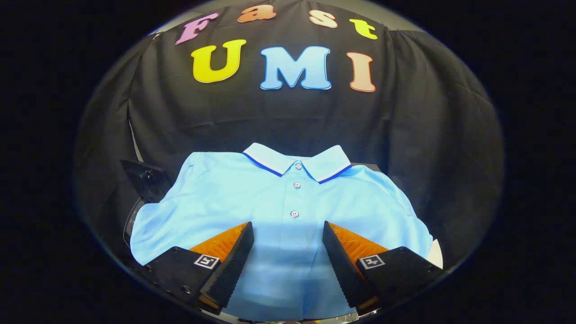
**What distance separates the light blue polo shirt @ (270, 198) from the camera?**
About 6.4 inches.

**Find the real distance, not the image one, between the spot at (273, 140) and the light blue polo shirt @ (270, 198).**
About 25.6 inches.

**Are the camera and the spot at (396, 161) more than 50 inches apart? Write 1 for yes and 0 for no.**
0

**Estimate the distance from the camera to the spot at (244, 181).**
About 7.1 inches.

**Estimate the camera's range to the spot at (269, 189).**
About 6.8 inches.

